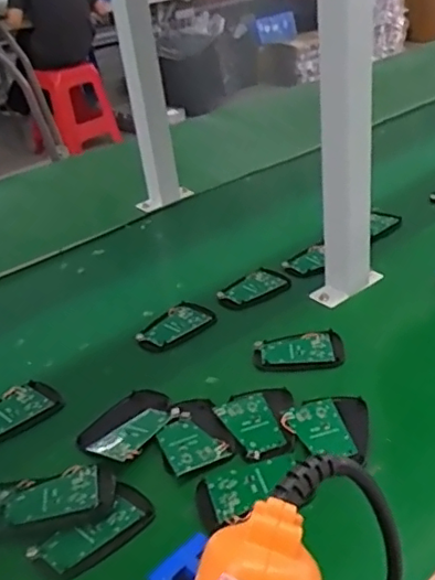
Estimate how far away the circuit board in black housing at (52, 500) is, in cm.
54.9
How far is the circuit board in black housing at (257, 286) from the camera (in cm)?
85.7
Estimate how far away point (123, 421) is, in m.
0.619
